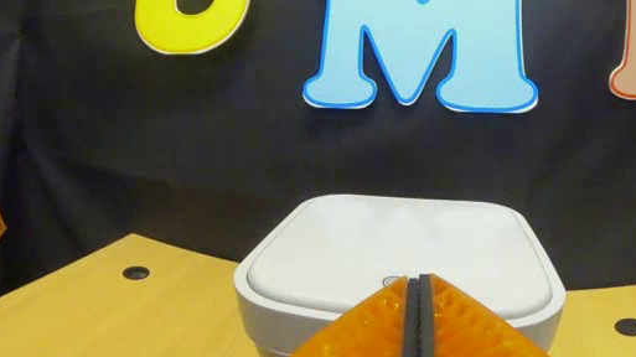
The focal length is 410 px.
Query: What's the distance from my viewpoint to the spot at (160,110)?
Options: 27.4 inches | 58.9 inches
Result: 27.4 inches
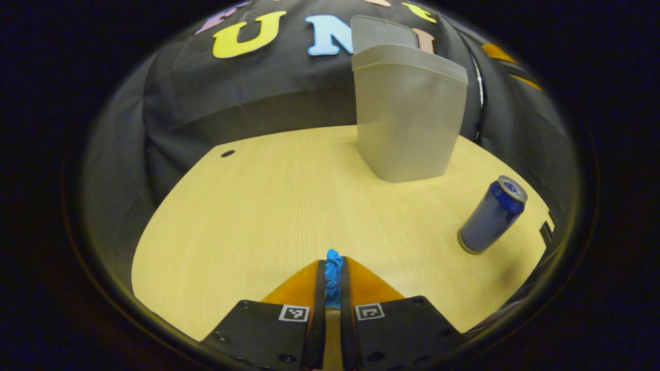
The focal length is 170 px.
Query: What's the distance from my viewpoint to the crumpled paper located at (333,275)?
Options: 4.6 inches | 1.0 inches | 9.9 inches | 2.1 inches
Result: 4.6 inches
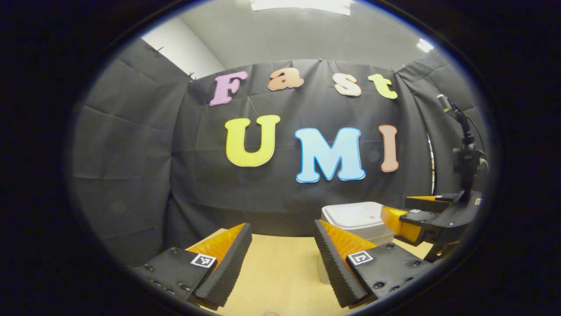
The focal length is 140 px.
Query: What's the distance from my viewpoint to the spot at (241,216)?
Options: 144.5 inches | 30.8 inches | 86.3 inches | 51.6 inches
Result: 30.8 inches
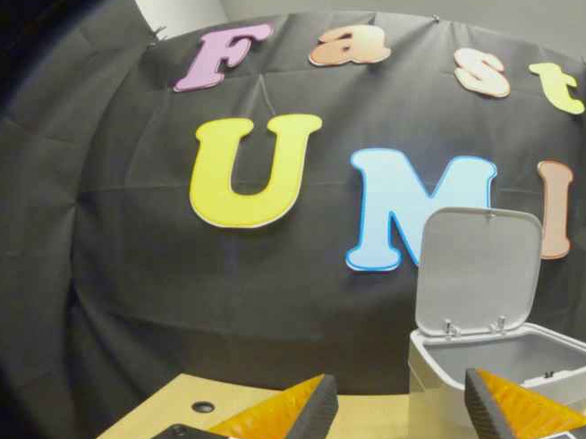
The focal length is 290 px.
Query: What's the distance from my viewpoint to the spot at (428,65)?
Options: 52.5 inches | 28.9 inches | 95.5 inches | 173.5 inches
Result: 28.9 inches
